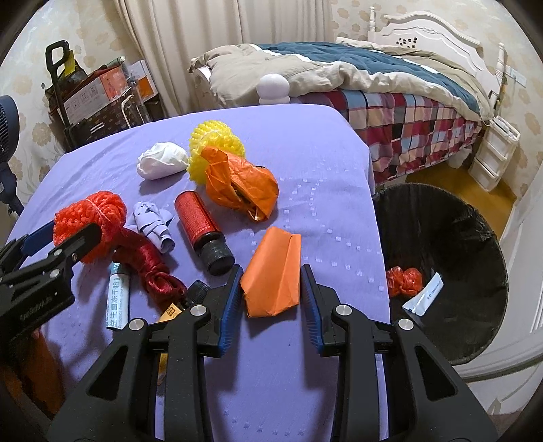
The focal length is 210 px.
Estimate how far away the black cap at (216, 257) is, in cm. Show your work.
True span ≈ 1.9 cm
Edge pixels: (204, 265), (230, 249)
Span in pixels = √((230 − 204)² + (265 − 249)²) = 31 px
Depth = focal length × true span / span in pixels = 210 × 1.9 / 31 = 12.9 cm
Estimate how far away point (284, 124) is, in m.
0.258
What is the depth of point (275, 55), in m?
0.619
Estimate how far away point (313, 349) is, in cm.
9.6
